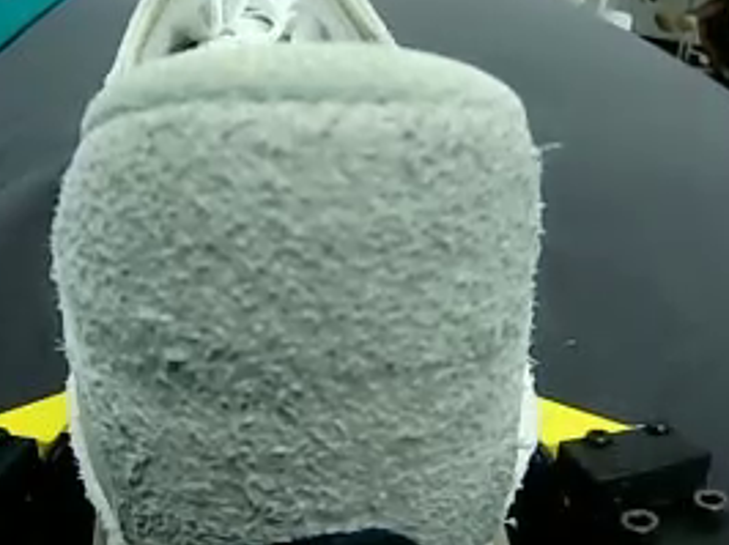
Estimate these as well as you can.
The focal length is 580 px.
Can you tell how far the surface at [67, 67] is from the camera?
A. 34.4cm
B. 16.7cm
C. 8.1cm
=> A
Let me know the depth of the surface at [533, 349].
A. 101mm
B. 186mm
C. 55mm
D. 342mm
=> B
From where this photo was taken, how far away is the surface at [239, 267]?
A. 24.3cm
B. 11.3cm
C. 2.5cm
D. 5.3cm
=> D
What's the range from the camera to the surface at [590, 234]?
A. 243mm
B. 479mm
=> A
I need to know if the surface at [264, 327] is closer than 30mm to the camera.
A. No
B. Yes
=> A
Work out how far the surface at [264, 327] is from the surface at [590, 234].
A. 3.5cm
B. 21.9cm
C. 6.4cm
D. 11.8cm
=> B
